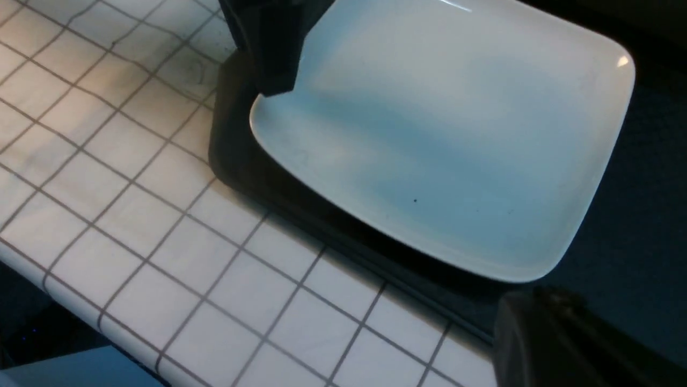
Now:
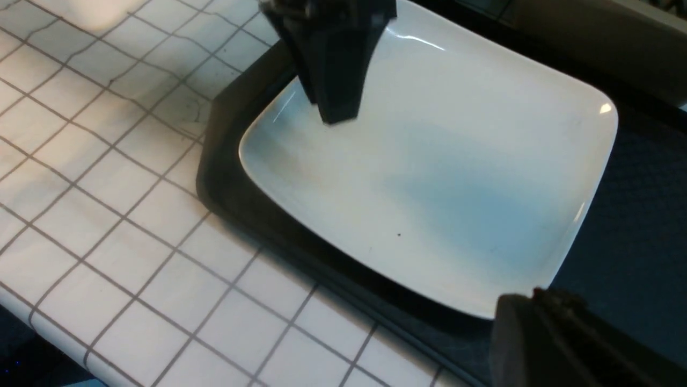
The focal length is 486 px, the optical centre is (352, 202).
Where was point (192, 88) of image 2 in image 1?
[196, 49]
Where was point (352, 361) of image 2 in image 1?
[361, 321]
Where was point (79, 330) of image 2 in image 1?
[92, 294]
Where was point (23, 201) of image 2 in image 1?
[31, 166]
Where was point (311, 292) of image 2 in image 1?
[319, 254]
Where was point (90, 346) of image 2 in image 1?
[103, 309]
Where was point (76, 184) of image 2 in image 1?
[83, 148]
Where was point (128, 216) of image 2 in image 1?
[136, 180]
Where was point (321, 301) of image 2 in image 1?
[329, 262]
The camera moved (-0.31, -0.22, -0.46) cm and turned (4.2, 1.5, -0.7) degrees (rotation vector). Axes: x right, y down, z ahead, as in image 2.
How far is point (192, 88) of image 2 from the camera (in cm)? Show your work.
Same point in image 1: (196, 49)
Lens distortion: small
With the camera's turn undone = (196, 49) rotated by (-4.2, -1.5, 0.7) degrees = (187, 84)
Parallax in x = 187 - 192 = -5 px, too small to triangulate
Estimated depth ≈ 41.6 cm
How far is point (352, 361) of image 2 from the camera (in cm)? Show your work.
Same point in image 1: (361, 321)
Lens distortion: small
With the camera's turn undone = (361, 321) rotated by (-4.2, -1.5, 0.7) degrees = (347, 360)
Parallax in x = 347 - 352 = -5 px, too small to triangulate
Estimated depth ≈ 31.7 cm
